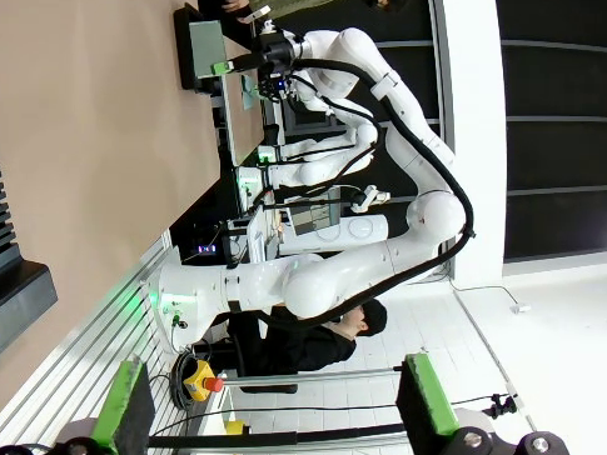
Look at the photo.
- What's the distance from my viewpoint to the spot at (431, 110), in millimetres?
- 4769 millimetres from the camera.
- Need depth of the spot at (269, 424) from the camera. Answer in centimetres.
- 321.2 centimetres or so.
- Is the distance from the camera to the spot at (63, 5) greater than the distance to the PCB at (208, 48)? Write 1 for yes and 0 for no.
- 0
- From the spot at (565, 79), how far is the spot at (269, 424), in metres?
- Around 4.780 metres, point to point.
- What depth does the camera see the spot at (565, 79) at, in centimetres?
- The depth is 447.9 centimetres.
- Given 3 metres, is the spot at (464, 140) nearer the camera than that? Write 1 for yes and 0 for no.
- 0
